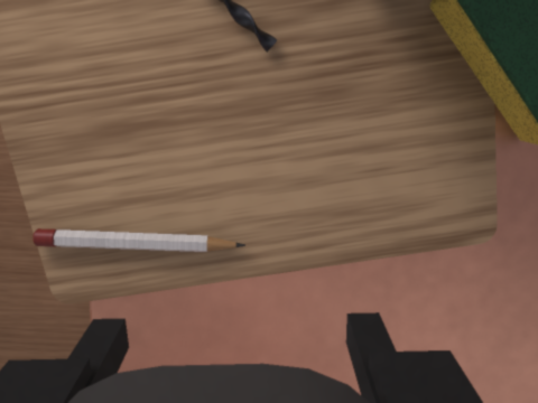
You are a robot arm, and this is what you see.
(1) Tell me the along-axis distance from the gripper's tips to the pencil at <130, 241>. In centimeters, please. Leave out the unit.
Solution: 14.0
(2) What's the approach distance from the fingertips to the spot at pixel <490, 137> in centimeters? Leave out the unit.
Solution: 15.4
(3) What is the depth gap between the gripper fingertips and the spot at pixel <474, 365>, along the approach direction only in centimeters? Leave out the unit.
Solution: 14.9
